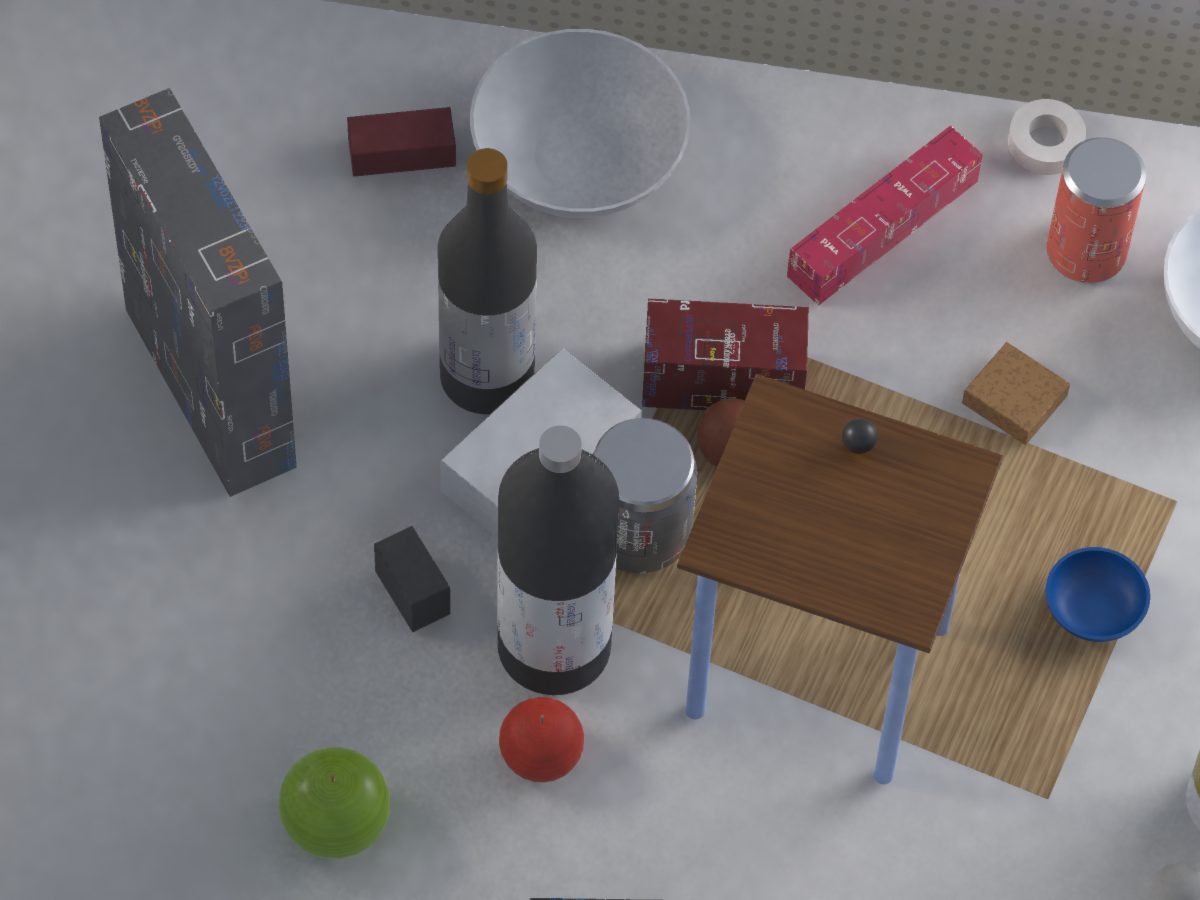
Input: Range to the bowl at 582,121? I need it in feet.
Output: Approximately 11.6 ft.
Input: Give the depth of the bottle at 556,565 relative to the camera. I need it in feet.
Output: Looks like 10.1 ft.
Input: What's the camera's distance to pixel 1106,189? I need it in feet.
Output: That's 11.0 ft.
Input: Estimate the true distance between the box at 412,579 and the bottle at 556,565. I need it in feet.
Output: 0.7 ft or so.
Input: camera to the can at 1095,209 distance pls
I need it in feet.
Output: About 11.0 ft from the camera.
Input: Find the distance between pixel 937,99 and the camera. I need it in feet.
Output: The depth is 11.7 ft.
